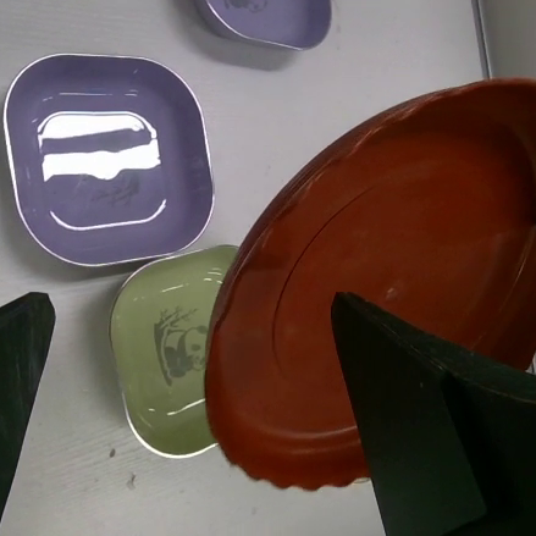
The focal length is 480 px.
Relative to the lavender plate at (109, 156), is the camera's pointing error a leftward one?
no

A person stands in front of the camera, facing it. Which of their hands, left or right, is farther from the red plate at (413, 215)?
right

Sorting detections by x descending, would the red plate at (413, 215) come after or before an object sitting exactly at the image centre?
before

